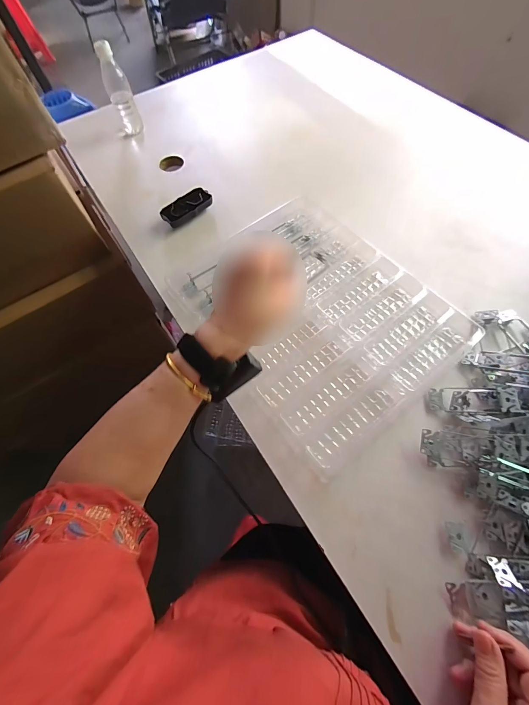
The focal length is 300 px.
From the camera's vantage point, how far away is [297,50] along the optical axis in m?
0.906

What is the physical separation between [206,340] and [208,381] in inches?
1.66

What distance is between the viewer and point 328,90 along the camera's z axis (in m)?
0.823

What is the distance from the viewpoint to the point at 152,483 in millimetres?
342

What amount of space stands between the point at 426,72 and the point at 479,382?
173.7 cm

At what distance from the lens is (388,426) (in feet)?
1.439

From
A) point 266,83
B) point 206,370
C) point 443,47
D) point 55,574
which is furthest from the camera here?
point 443,47

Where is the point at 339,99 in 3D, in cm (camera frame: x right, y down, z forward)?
(20.1, -67.2, 79.8)

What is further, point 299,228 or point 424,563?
point 299,228

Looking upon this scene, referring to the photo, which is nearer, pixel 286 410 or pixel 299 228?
pixel 286 410

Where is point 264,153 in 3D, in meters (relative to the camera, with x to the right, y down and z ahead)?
(-0.001, -0.474, 0.717)

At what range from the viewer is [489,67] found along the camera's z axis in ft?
4.127

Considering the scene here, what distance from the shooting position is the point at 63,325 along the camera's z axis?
793mm

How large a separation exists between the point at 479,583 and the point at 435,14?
199.2 centimetres

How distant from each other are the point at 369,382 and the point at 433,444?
0.384 ft

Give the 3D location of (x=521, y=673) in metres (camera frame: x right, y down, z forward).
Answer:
(0.237, 0.296, 0.282)

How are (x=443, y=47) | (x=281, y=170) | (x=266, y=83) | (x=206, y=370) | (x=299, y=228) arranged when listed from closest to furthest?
(x=206, y=370) → (x=299, y=228) → (x=281, y=170) → (x=266, y=83) → (x=443, y=47)

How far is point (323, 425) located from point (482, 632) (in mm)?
257

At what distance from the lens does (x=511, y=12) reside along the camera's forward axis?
1089mm

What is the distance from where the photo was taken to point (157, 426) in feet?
1.002

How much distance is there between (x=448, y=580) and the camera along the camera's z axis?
36.1 cm

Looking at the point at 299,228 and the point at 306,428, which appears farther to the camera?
the point at 299,228

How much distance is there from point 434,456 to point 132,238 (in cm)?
64.9
